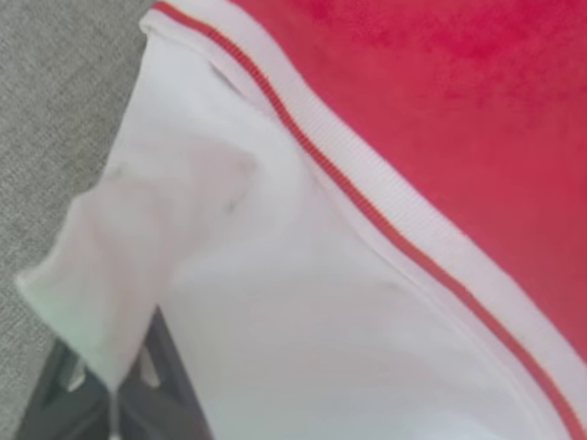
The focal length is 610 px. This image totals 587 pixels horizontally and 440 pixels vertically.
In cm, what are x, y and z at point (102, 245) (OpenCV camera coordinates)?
(-3.1, 0.4, 9.8)

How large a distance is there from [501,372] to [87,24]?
0.452 feet

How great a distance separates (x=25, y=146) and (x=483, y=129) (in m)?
0.119

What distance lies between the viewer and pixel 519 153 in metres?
0.170

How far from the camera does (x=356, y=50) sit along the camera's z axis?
0.168m

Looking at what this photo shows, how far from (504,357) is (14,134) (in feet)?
0.450

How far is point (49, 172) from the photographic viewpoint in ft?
0.519

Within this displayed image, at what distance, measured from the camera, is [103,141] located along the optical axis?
160mm

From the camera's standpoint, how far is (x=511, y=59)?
0.572 feet

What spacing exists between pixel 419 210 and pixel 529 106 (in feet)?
0.127

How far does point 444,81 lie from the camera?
171mm

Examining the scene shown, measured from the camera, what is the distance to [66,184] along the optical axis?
0.520 feet

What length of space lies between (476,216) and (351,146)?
36 mm

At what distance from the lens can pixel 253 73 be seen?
0.157 metres

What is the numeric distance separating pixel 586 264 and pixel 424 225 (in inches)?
1.59

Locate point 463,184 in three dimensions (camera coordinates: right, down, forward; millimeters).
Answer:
(41, -9, 167)

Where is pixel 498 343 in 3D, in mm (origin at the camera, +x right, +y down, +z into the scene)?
(48, 30, 160)

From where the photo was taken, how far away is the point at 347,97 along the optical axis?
166 mm
